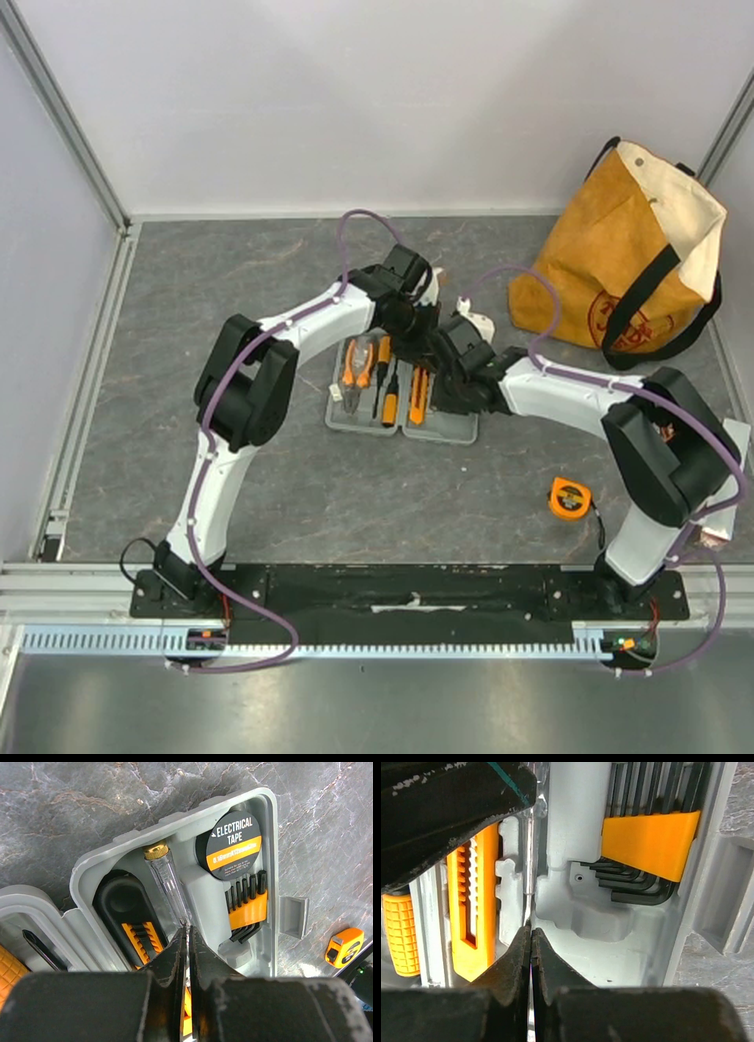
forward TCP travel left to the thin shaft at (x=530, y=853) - 0.9in.
